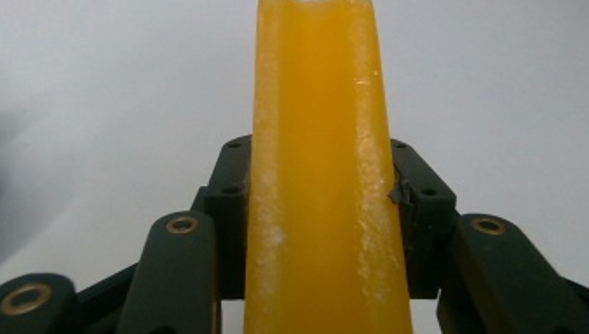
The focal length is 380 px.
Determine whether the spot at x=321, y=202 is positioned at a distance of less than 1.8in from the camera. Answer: no
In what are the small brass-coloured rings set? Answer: In the dark jointed parts
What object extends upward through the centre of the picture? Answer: A long yellow bar-like object
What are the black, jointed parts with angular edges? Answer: They are the fingers of a gripper.
